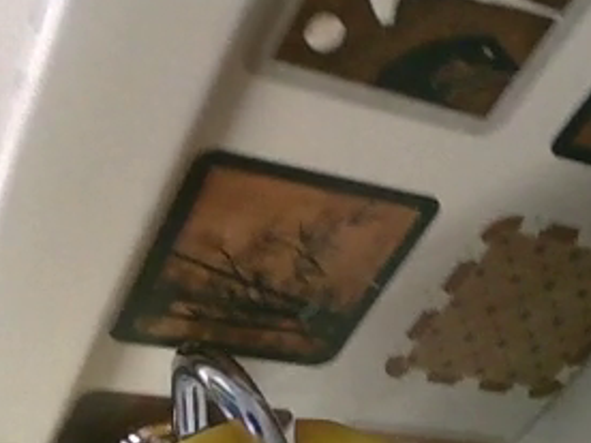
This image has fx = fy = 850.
The distance from the camera to pixel (x=78, y=360) is 9.0 cm.
Pixel (x=519, y=247) lies at roughly 9.8 cm from the camera.
The depth at pixel (x=508, y=37) is 7.8 cm.
